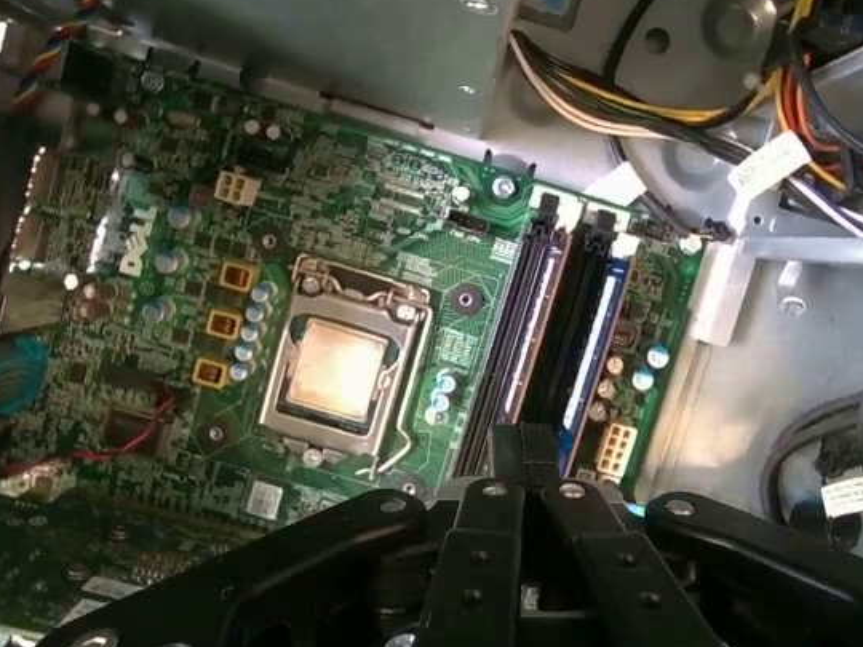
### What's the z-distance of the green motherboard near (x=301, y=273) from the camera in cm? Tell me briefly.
Estimated at 23.0 centimetres.

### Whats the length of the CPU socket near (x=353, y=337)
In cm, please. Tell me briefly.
It's 7.2 centimetres long.

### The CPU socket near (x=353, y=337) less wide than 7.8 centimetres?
yes

